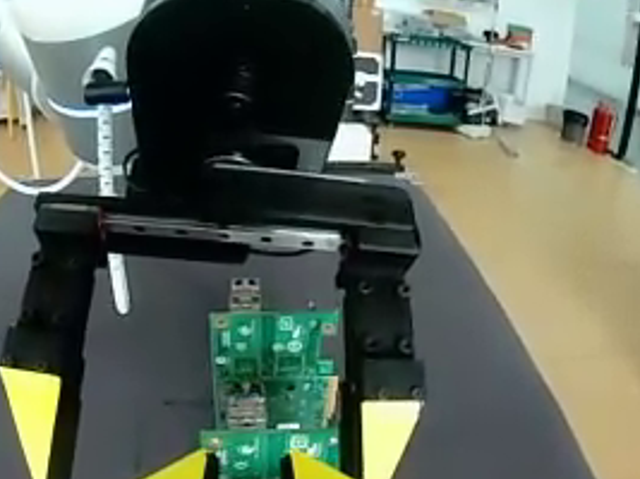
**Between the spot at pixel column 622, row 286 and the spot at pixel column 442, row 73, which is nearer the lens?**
The spot at pixel column 622, row 286

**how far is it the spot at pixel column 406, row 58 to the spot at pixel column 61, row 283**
4.2 m

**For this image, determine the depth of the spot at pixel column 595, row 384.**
1.5 m

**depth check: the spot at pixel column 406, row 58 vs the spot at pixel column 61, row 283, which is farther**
The spot at pixel column 406, row 58

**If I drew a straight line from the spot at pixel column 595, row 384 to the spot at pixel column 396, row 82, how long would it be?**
2.9 m

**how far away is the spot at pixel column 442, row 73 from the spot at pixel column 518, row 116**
0.9 m

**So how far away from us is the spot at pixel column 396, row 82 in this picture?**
3.8 m

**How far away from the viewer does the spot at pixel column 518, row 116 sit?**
4.3 m

